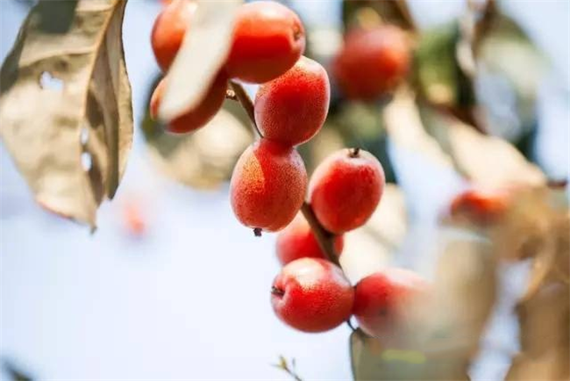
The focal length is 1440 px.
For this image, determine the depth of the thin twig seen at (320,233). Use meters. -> 0.264
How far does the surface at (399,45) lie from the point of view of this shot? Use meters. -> 0.358
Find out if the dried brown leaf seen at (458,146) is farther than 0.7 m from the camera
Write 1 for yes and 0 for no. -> 0
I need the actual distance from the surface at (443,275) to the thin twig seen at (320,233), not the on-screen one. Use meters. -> 0.032
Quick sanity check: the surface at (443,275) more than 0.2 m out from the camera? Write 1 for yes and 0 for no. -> 1
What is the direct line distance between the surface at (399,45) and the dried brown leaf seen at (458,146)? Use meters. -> 0.039
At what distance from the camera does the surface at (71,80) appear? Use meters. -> 0.230
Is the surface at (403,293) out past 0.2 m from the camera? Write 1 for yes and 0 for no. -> 1
